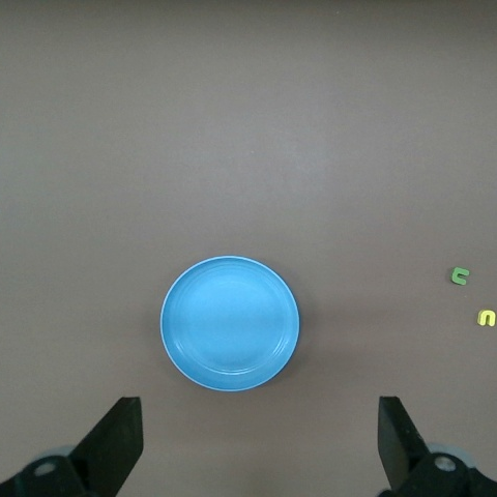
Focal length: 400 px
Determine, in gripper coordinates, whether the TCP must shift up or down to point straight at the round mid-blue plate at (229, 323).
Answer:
Down.
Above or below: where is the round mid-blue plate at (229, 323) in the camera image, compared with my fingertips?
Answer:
Above.
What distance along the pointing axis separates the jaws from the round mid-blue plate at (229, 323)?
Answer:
421 millimeters.
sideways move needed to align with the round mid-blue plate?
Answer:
Left: 75 millimeters.
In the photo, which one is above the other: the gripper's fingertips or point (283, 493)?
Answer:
The gripper's fingertips.
